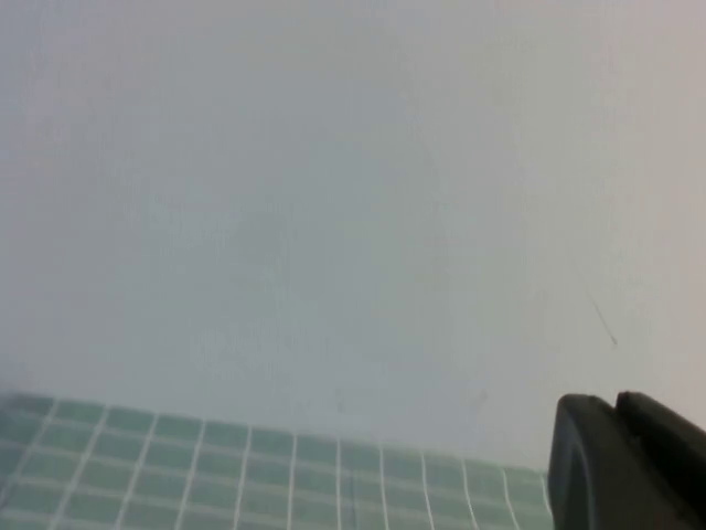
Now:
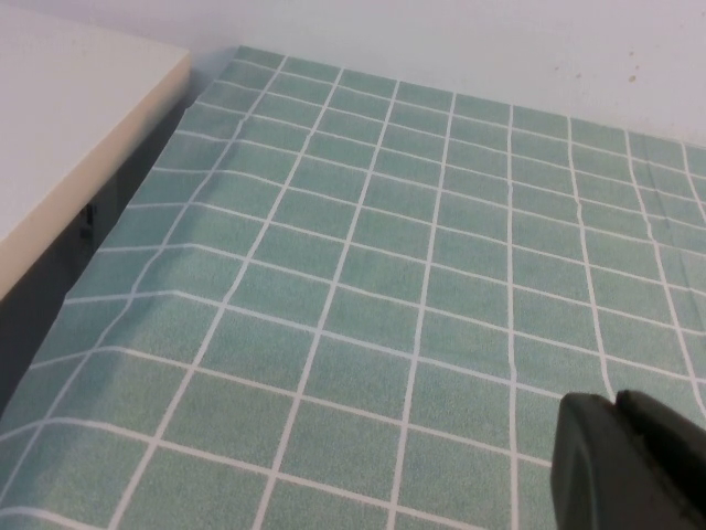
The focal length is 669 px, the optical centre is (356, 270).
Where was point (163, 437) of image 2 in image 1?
out of view
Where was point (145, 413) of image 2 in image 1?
out of view
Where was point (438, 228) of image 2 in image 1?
out of view
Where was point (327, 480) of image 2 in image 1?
out of view
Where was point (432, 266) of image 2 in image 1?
out of view
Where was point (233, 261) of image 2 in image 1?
out of view
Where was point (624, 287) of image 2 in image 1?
out of view
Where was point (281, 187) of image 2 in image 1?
out of view
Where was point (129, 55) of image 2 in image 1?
out of view
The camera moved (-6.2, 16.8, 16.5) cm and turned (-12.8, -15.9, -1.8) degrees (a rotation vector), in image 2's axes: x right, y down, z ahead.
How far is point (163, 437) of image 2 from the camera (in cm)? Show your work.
Same point in image 1: out of view, so can't triangulate
Depth ~ 31.5 cm
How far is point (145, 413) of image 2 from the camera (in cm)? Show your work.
Same point in image 1: out of view, so can't triangulate
Depth ~ 32.4 cm
